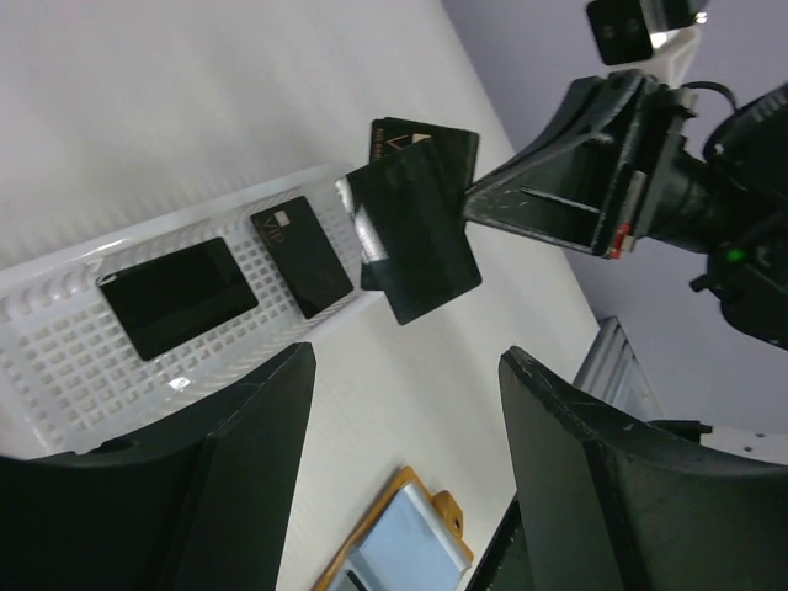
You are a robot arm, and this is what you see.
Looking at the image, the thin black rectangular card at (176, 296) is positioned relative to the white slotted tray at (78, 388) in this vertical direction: up.
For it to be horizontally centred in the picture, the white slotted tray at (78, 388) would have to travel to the right.
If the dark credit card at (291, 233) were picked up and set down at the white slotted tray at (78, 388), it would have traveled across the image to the left.
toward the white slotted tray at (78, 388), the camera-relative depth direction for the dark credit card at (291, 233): closer
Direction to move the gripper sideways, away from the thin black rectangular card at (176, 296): right.
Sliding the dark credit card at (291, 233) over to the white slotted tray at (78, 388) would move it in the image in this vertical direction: down.
